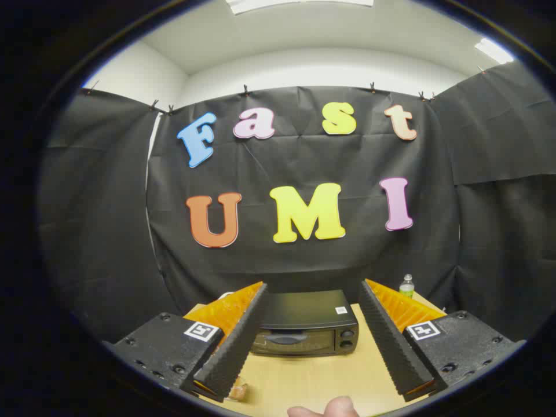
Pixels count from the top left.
**Question:** Give me the depth of the black toaster oven located at (306, 324).
**Answer:** roughly 0.403 m

**Question:** Let me know the depth of the point at (339, 127).
**Answer:** roughly 0.874 m

**Question:** Where along the depth axis is the point at (421, 182), counting from the camera?
**Answer:** roughly 0.795 m

**Question:** How far away from the viewer does the point at (234, 237) sit?
**Answer:** roughly 0.907 m

**Question:** What depth does the camera see the point at (176, 204) at?
**Answer:** roughly 0.942 m

**Question:** What depth would a depth sensor at the camera report for the point at (286, 245)?
**Answer:** roughly 0.888 m

**Question:** Please report the distance between the lens and the point at (325, 204).
**Answer:** roughly 0.886 m

**Question:** depth of the point at (249, 189)
**Answer:** roughly 0.926 m

